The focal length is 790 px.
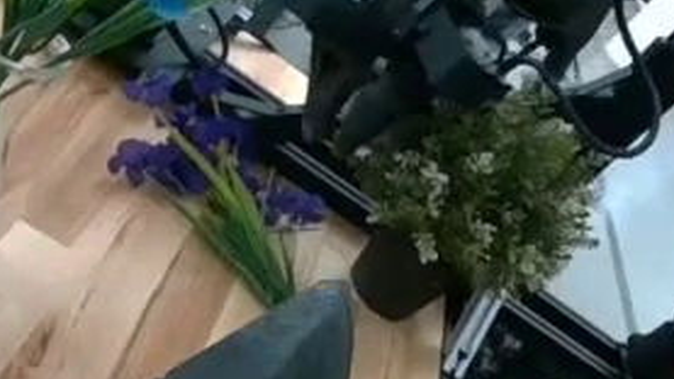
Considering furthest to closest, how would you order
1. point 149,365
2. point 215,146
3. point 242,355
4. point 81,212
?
point 215,146 > point 81,212 > point 149,365 > point 242,355

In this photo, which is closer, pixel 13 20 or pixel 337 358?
pixel 337 358

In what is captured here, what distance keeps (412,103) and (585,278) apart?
8.504 ft

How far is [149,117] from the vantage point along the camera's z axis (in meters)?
0.649

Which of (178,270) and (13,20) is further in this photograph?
(178,270)

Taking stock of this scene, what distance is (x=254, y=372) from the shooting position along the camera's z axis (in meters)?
0.079

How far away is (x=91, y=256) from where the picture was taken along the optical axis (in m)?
0.518

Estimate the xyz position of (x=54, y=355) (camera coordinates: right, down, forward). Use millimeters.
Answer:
(-148, 90, 456)

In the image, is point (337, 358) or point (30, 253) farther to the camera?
point (30, 253)

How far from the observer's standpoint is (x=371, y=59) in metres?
0.511

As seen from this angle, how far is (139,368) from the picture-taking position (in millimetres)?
480

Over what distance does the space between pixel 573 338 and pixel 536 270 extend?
0.259 meters

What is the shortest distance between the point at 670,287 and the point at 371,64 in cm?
317.5

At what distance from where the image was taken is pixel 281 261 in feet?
2.011

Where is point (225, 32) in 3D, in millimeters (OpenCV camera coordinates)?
(-98, -143, 747)

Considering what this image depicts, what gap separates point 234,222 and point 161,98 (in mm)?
104

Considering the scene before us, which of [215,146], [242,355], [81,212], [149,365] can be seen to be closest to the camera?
[242,355]

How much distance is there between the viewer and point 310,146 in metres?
0.702

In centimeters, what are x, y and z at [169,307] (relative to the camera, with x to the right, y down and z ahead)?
(-10.3, 7.5, 52.5)

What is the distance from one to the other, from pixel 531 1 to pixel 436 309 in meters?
0.316

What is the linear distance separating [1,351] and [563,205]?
13.94 inches

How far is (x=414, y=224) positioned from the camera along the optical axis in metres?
0.540

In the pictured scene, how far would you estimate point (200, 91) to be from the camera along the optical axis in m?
0.612
